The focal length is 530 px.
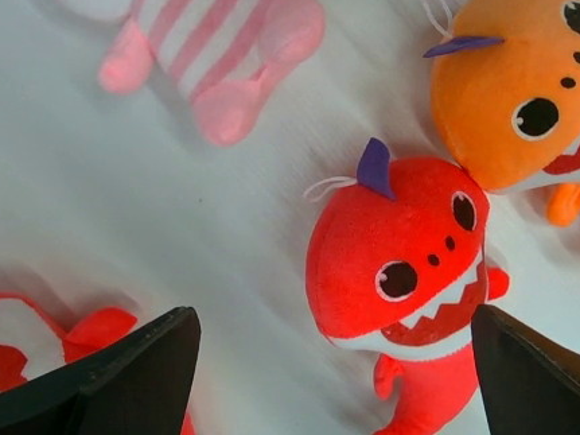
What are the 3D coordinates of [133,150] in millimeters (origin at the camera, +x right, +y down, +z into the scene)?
(-106, -46, 372)

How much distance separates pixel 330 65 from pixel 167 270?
0.603 ft

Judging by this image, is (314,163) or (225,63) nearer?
(225,63)

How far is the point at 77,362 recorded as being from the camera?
0.337 ft

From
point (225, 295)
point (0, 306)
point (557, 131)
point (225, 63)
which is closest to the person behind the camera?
point (557, 131)

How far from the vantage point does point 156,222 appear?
382mm

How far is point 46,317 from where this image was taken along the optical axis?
36.6cm

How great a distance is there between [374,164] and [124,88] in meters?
0.149

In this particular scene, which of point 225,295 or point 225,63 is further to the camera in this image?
point 225,295

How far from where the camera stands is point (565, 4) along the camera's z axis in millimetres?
263

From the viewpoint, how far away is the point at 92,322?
1.196 ft

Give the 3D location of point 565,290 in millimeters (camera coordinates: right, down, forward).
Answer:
(207, 54, 377)

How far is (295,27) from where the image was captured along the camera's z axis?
11.13 inches

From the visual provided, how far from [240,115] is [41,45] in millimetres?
155

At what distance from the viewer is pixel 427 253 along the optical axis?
0.282 metres

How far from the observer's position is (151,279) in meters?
0.390

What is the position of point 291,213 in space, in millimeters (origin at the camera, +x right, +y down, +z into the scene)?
(1, -2, 376)

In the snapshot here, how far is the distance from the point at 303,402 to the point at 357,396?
4.2 cm

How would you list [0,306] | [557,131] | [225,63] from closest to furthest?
[557,131], [225,63], [0,306]

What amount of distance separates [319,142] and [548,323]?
221mm

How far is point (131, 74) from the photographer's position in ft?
1.011

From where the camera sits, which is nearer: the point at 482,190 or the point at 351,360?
the point at 482,190

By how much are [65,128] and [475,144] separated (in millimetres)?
269
